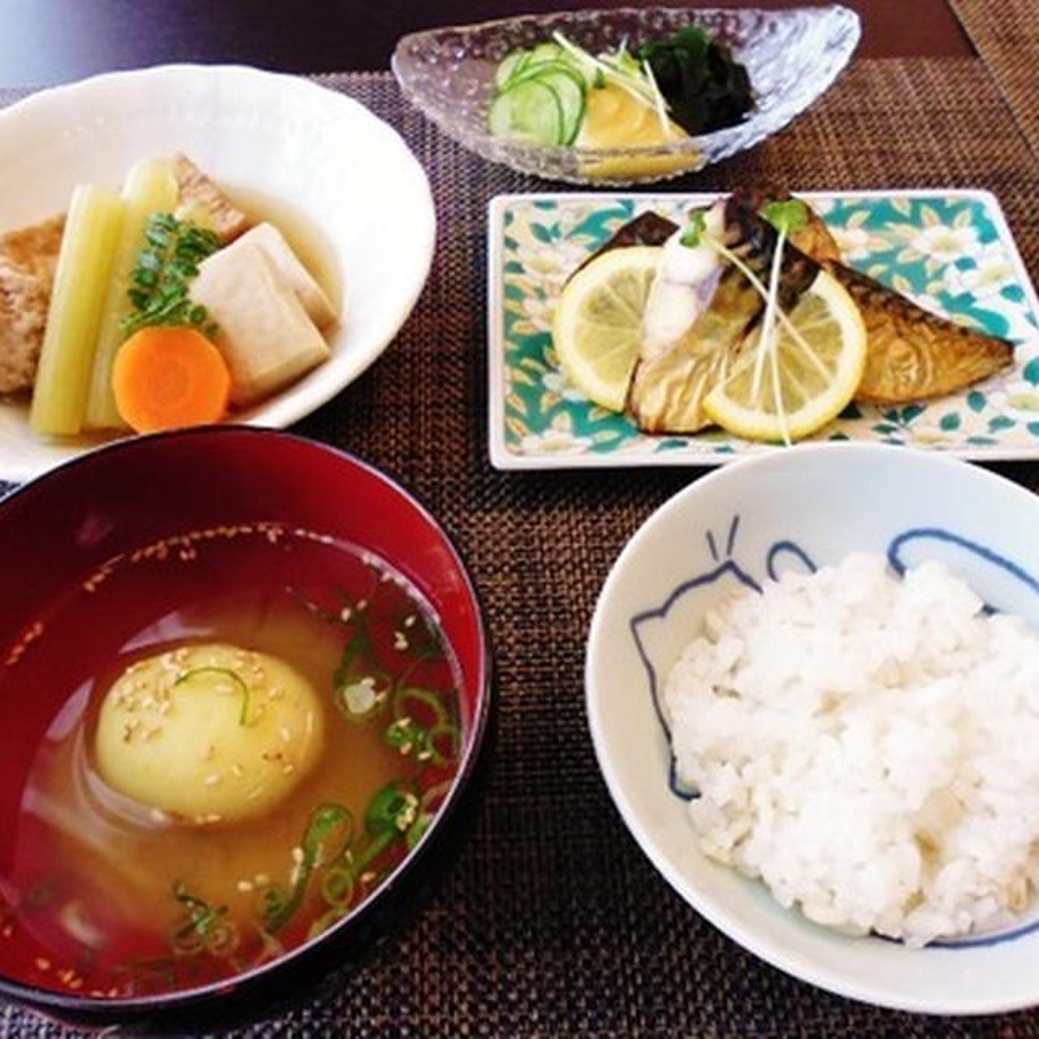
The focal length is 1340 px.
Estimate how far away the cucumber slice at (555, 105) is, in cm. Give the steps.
Edge pixels: (550, 63), (550, 146)
Physical span ≈ 3.2 cm
Span in pixels = 146 − 63 = 83 px
Distance = focal length × physical span / span in pixels = 1340 × 3.2 / 83 = 51.7 cm
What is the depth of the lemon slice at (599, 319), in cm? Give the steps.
Edge pixels: (634, 247), (600, 408)
Physical span ≈ 5.5 cm
Span in pixels = √((634 − 600)² + (408 − 247)²) = 165 px
Distance = focal length × physical span / span in pixels = 1340 × 5.5 / 165 = 44.7 cm
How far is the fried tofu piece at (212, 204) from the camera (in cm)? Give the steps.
Edge pixels: (173, 162), (249, 228)
Physical span ≈ 3.5 cm
Span in pixels = √((249 − 173)² + (228 − 162)²) = 101 px
Distance = focal length × physical span / span in pixels = 1340 × 3.5 / 101 = 46.4 cm
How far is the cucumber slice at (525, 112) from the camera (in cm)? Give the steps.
Edge pixels: (488, 112), (560, 112)
Physical span ≈ 2.8 cm
Span in pixels = 560 − 488 = 72 px
Distance = focal length × physical span / span in pixels = 1340 × 2.8 / 72 = 52.1 cm
